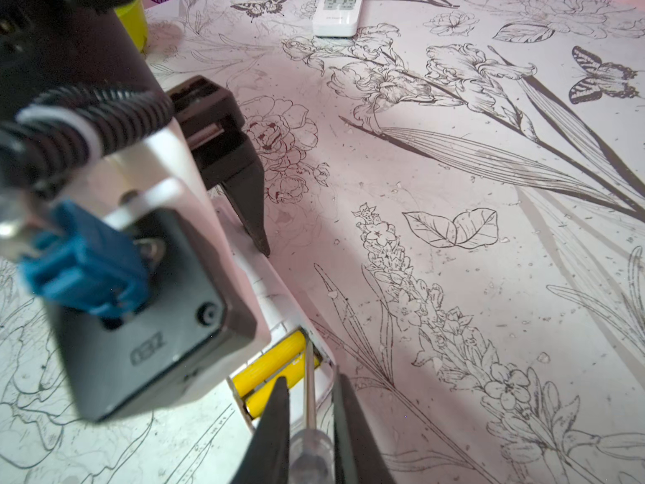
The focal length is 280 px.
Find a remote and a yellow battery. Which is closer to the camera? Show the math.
Remote: pixel (335, 21), depth ≈ 33.7 cm
Yellow battery: pixel (290, 346), depth ≈ 15.5 cm
Depths: 15.5 < 33.7
Closer: yellow battery
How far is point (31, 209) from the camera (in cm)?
3.9
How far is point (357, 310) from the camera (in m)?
0.178
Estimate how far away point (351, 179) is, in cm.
23.3
